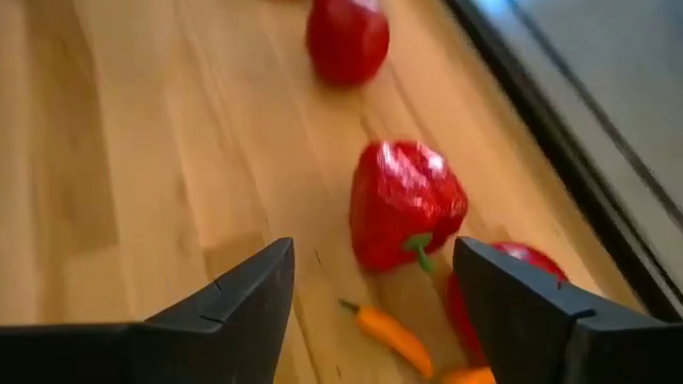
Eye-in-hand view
how wide would u say the red pepper at (409,198) is
[centimeters] My estimate is 6.7cm.
Please compute the straight-line distance between the red pepper at (409,198) and the red tomato at (347,31). [centimeters] They're about 13.8cm apart.
Quick one: depth of the red pepper at (409,198)? [centimeters] 18.2cm from the camera.
